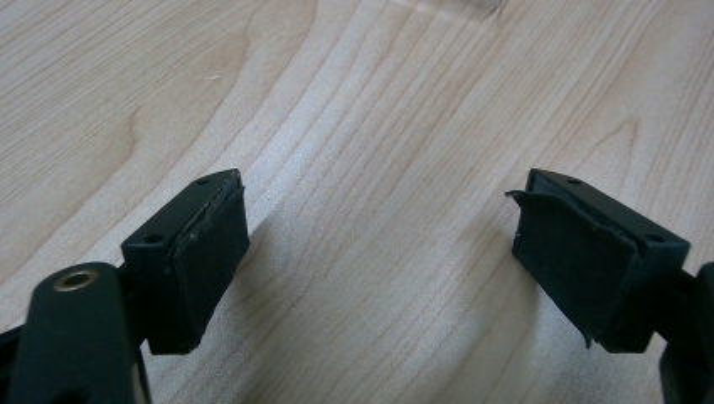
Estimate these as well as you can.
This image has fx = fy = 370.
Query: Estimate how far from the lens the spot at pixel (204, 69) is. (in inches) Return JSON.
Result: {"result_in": 5.1}
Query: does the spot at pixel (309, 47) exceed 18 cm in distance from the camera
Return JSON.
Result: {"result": false}
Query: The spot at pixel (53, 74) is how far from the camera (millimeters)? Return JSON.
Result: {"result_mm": 128}
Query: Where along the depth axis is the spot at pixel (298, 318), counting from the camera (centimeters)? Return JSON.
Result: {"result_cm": 9.4}
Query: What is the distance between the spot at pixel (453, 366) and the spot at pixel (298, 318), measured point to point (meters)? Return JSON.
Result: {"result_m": 0.040}
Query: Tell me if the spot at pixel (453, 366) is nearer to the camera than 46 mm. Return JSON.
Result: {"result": false}
